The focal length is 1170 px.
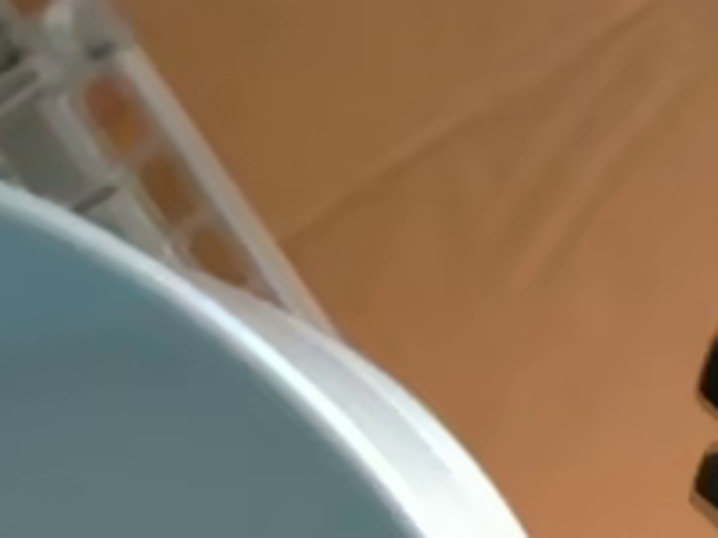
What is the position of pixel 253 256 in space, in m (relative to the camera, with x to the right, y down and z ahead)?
(-0.046, -0.005, 0.566)

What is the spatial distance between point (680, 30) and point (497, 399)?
0.864 ft

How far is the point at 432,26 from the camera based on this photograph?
71.6cm

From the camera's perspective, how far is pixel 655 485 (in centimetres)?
74.9

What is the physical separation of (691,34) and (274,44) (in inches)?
9.91

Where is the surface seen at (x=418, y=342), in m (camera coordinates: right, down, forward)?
(0.041, 0.049, 0.773)

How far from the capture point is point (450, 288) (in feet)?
2.483

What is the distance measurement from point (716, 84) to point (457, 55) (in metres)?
0.155

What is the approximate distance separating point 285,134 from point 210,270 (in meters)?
0.203

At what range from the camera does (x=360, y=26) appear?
2.392ft

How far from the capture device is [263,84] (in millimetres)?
755

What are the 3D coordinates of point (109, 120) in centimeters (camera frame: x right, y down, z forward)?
(-10.8, -6.6, 56.8)

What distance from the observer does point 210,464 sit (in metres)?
0.124

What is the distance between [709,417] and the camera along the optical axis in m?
0.725

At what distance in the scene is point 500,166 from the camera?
2.382ft

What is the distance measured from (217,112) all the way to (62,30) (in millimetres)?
219

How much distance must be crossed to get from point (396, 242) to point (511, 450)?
158 mm

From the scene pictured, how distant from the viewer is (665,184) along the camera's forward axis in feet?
2.285
